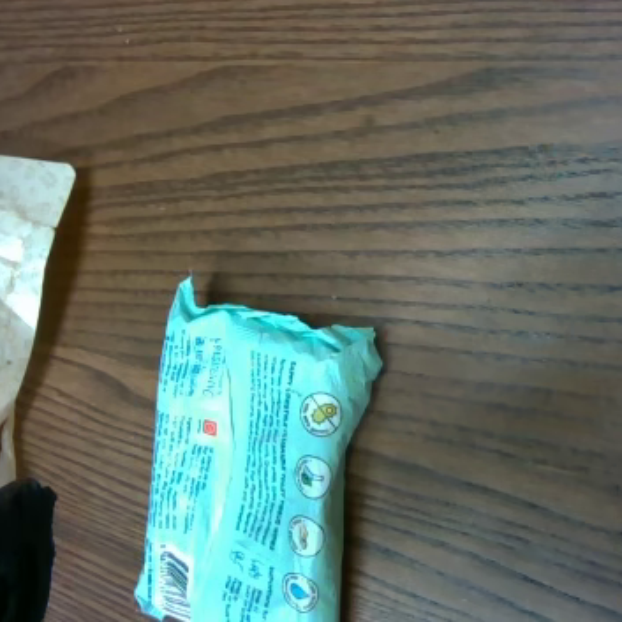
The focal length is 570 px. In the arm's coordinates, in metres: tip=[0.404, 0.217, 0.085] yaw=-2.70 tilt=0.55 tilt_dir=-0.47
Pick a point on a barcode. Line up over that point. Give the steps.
Barcode: at (173, 568)
Spot straight below the gripper: (455, 414)
Offset right in the picture ≈ -0.091 m
Offset up in the picture ≈ -0.057 m
Picture right, in the arm's axes = (cos(yaw), sin(yaw)) = (cos(-2.70), sin(-2.70)) = (-0.904, -0.427)
Picture up, in the arm's axes = (-sin(yaw), cos(yaw)) = (0.427, -0.904)
Move = offset right × picture right + offset up × picture up = -0.091 × (-0.904, -0.427) + (-0.057) × (0.427, -0.904) = (0.058, 0.090) m
New position = tip + move = (0.404, 0.217) + (0.058, 0.090) = (0.462, 0.307) m
Length of the move = √(0.058² + 0.090²) = 0.107 m
Lined up to begin with (within 0.02 m)? 0.107 ≥ 0.02, so no
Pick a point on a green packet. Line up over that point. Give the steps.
Green packet: at (263, 390)
Spot straight below the gripper: (455, 414)
Offset right in the picture ≈ -0.054 m
Offset up in the picture ≈ 0.007 m
Picture right, in the arm's axes = (cos(yaw), sin(yaw)) = (cos(-2.70), sin(-2.70)) = (-0.904, -0.427)
Picture up, in the arm's axes = (-sin(yaw), cos(yaw)) = (0.427, -0.904)
Move = offset right × picture right + offset up × picture up = -0.054 × (-0.904, -0.427) + 0.007 × (0.427, -0.904) = (0.052, 0.017) m
New position = tip + move = (0.404, 0.217) + (0.052, 0.017) = (0.456, 0.234) m
Length of the move = √(0.052² + 0.017²) = 0.055 m
Lined up to begin with (within 0.02 m)? 0.055 ≥ 0.02, so no
